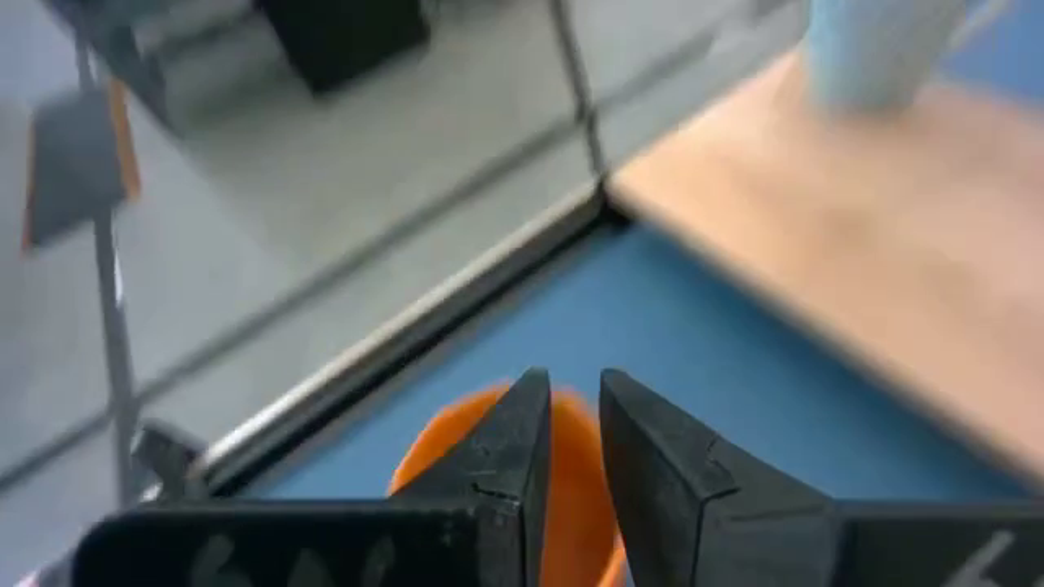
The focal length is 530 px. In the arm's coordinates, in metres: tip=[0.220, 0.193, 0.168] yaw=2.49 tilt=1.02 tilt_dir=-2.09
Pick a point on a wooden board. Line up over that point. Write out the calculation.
Wooden board: pixel (868, 217)
Spot straight below the gripper: (621, 545)
Gap right in the image: about 0.147 m
Gap up in the image: about 0.152 m
Image right, in the arm's axes = (cos(yaw), sin(yaw)) = (cos(2.49), sin(2.49)) = (-0.795, 0.606)
Image up, in the arm's axes = (-sin(yaw), cos(yaw)) = (-0.606, -0.795)
Move = gap right * image right + gap up * image up = 0.147 * (-0.795, 0.606) + 0.152 * (-0.606, -0.795) = (-0.209, -0.032) m
Goal = tip + move = (0.220, 0.193) + (-0.209, -0.032) = (0.011, 0.161) m
Length of the move = sqrt((-0.209)^2 + (-0.032)^2) = 0.211 m
Lined up to begin with (within 0.02 m)? 0.211 >= 0.02, so no
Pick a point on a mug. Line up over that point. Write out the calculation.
Mug: pixel (878, 41)
Spot straight below the gripper: (621, 545)
Gap right in the image: about 0.169 m
Gap up in the image: about 0.234 m
Image right, in the arm's axes = (cos(yaw), sin(yaw)) = (cos(2.49), sin(2.49)) = (-0.795, 0.606)
Image up, in the arm's axes = (-sin(yaw), cos(yaw)) = (-0.606, -0.795)
Move = gap right * image right + gap up * image up = 0.169 * (-0.795, 0.606) + 0.234 * (-0.606, -0.795) = (-0.276, -0.084) m
Goal = tip + move = (0.220, 0.193) + (-0.276, -0.084) = (-0.056, 0.109) m
Length of the move = sqrt((-0.276)^2 + (-0.084)^2) = 0.288 m
Lined up to begin with (within 0.02 m)? 0.288 >= 0.02, so no
